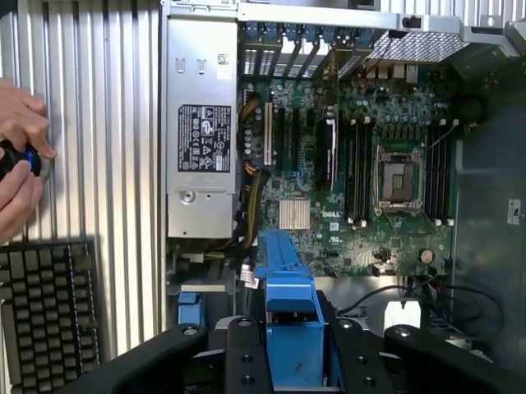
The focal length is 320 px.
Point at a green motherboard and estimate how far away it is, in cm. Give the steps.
Position in the image: (393, 118)
Endpoints: (348, 80), (350, 275)
Apparent size = √((350 - 348)² + (275 - 80)²) = 195 px
True size ≈ 28.8 cm
Depth = focal length × true size / apparent size = 320 × 28.8 / 195 = 47.3 cm
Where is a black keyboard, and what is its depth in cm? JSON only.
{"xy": [46, 279], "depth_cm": 43.9}
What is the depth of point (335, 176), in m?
0.402
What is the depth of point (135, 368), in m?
0.082
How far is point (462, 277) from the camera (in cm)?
47.1
